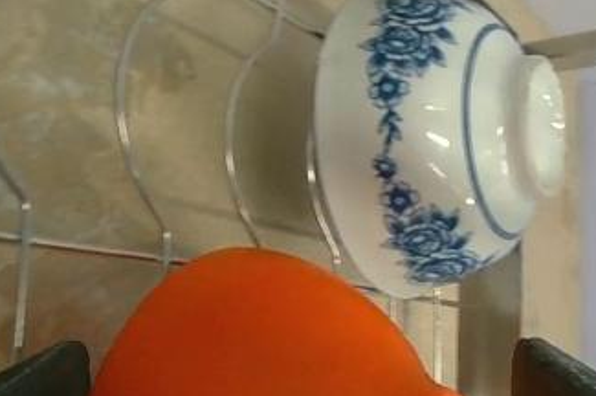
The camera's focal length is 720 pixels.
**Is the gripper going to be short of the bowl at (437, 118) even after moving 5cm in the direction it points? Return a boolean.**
True

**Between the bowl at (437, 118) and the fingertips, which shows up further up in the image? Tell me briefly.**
The bowl at (437, 118) is further up in the image.

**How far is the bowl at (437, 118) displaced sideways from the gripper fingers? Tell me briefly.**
Maybe 3.9cm right.

